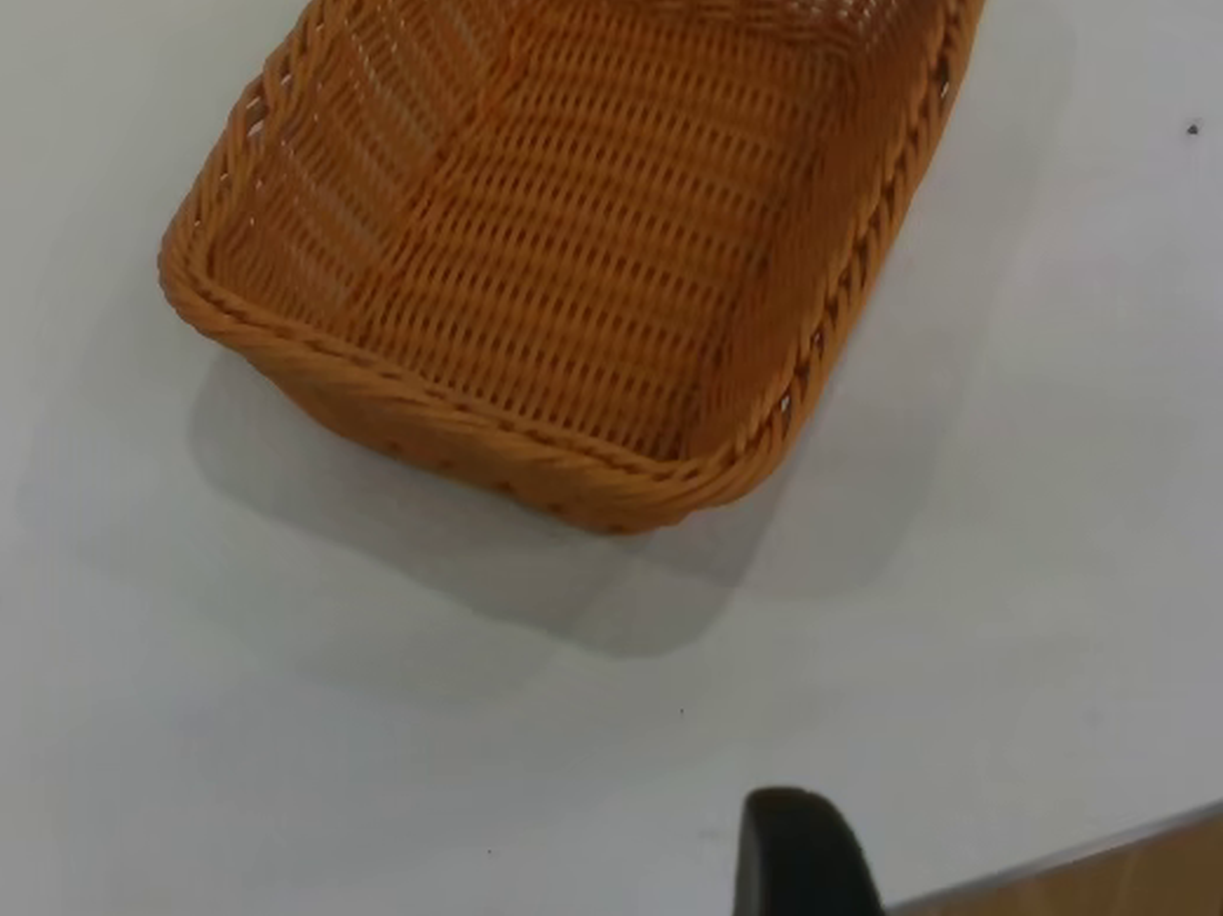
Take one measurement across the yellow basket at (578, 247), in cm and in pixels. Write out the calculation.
Actual size ≈ 21.0 cm
Opposite edges: (285, 43), (865, 300)
Size in pixels = √((865 - 285)² + (300 - 43)²) = 634 px
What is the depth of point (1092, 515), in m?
0.495
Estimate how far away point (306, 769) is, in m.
0.464
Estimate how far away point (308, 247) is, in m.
0.504
